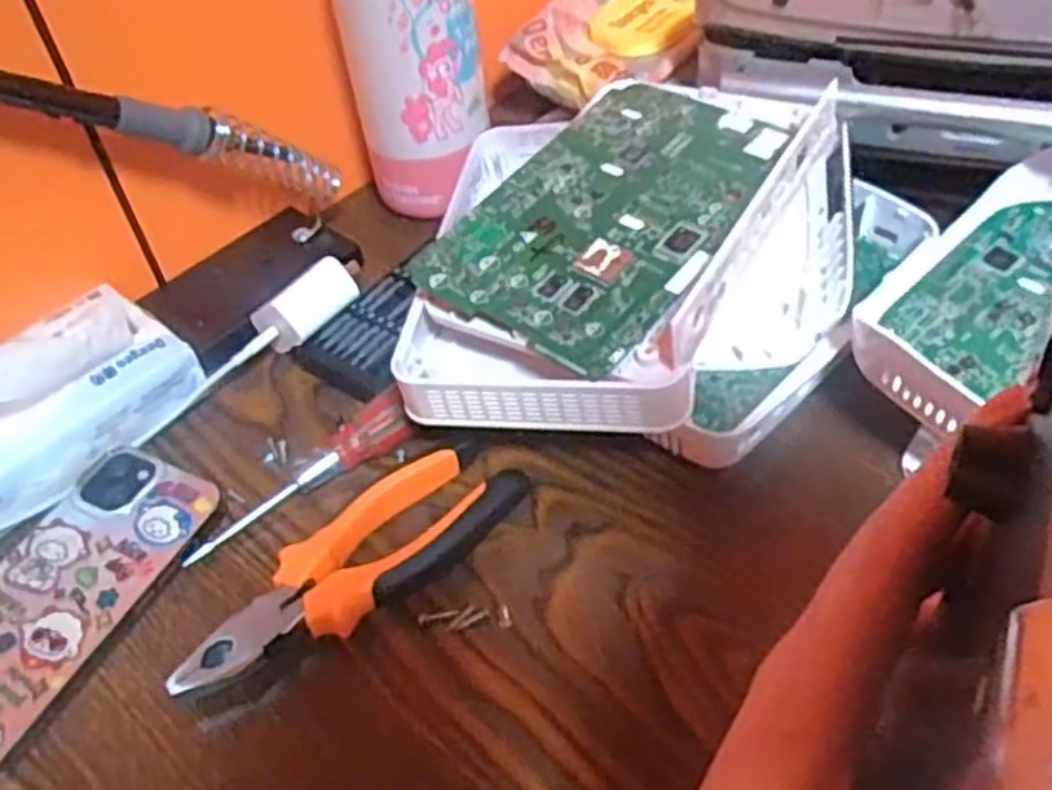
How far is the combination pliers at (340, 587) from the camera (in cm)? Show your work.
Edge pixels: (189, 696), (507, 470)
Real span across the line of sight ≈ 15.8 cm
Span in pixels = sqrt((507 - 189)^2 + (696 - 470)^2) = 390 px
Focal length ≈ 910 px
Depth = focal length * real span / span in pixels = 910 * 15.8 / 390 = 36.9 cm
